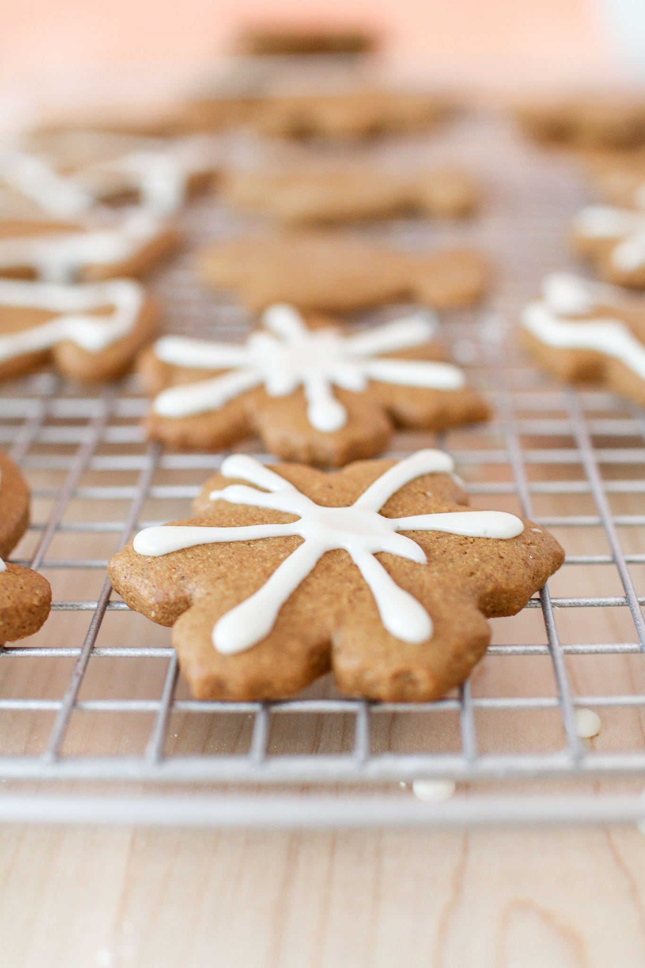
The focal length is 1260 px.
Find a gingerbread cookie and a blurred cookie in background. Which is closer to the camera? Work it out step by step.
Gingerbread cookie: at (333, 578), depth ≈ 23.8 cm
Blurred cookie in background: at (341, 273), depth ≈ 35.8 cm
Depths: 23.8 < 35.8
Answer: gingerbread cookie
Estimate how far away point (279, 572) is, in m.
0.236
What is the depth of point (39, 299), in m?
0.343
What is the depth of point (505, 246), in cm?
40.0
